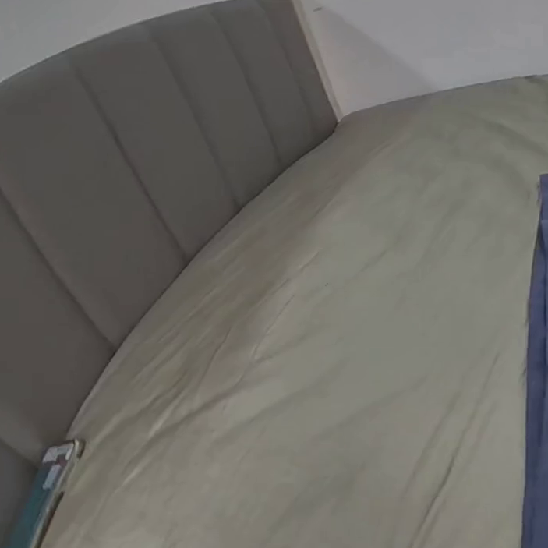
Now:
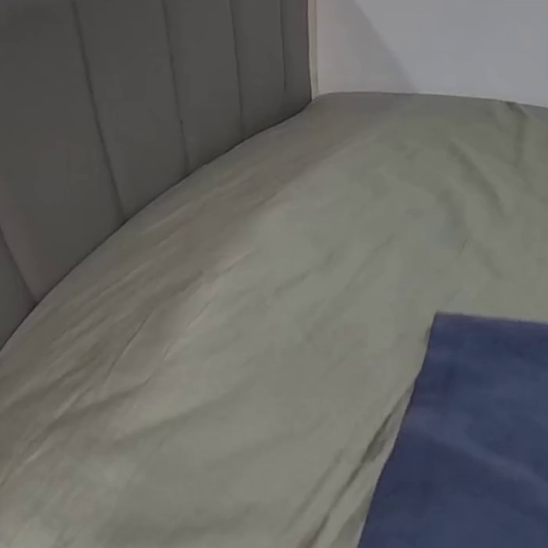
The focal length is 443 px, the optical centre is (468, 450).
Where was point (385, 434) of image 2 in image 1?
[497, 370]
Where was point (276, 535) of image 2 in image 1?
[399, 490]
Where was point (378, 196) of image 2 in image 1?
[431, 177]
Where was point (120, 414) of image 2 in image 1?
[217, 415]
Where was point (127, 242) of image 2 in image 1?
[195, 276]
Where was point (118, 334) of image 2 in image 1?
[203, 350]
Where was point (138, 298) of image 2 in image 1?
[217, 316]
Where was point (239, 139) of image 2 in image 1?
[280, 171]
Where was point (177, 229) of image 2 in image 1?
[242, 253]
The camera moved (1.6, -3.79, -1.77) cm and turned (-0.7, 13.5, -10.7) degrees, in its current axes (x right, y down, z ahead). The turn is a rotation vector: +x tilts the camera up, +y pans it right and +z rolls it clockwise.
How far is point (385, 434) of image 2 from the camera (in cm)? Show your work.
Match in image 1: (497, 370)
Lens distortion: small
Corrected for the turn = (497, 370) rotated by (0.7, -13.5, 10.7) degrees = (408, 361)
Parallax in y = 361 - 434 = -73 px
Pixels from centre = 361 - 450 = -89 px
Depth = (focal length × move down - pixels from centre × move ahead) / parallax = (443 × (-3.79) - (-89) × (-1.77)) / (-73) = (-1678.97 - 157.53) / (-73) = -1836.5 / (-73) = 25.2 cm
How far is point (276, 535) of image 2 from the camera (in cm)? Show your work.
Match in image 1: (399, 490)
Lens distortion: too large to triangulate
Estimated depth ≈ 20.9 cm
